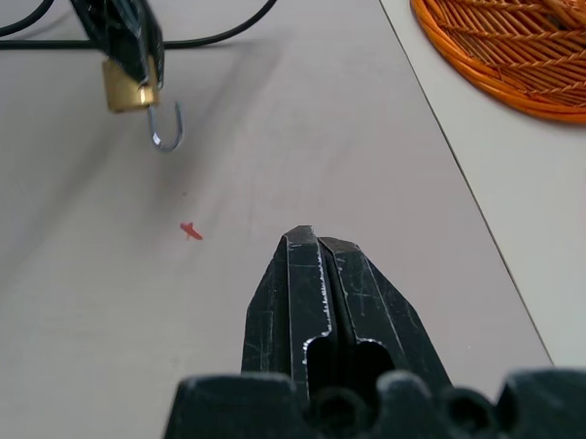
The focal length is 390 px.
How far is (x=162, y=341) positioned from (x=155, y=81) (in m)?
0.129

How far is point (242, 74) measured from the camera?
1.000 feet

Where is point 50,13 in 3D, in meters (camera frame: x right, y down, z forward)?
(-0.183, -0.156, 0.286)

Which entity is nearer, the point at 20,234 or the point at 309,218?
the point at 20,234

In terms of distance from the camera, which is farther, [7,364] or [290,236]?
[7,364]

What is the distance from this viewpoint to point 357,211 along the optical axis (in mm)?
267

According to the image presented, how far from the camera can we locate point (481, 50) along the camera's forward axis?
356mm

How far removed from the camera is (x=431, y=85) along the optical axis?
0.354 metres

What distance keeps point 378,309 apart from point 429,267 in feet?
0.688

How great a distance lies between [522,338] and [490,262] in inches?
2.12

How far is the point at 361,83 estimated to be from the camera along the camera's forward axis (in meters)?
0.334

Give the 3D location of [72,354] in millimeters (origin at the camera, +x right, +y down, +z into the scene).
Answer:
(-108, 66, 185)

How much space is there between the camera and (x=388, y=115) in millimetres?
323

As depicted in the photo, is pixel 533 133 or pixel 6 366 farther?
pixel 533 133

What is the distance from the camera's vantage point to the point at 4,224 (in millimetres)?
206

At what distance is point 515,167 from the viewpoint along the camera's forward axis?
32.7 centimetres

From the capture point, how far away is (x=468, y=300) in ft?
0.836

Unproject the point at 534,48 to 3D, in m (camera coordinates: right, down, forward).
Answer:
(0.217, -0.154, 0.343)

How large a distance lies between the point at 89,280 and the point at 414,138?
0.846ft

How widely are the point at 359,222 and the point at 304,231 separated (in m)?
0.180

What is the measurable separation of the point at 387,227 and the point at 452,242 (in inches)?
1.99

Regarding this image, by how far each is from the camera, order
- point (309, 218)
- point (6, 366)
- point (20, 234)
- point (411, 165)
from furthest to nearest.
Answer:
1. point (411, 165)
2. point (309, 218)
3. point (20, 234)
4. point (6, 366)

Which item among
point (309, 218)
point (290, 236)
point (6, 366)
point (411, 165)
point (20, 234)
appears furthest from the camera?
point (411, 165)
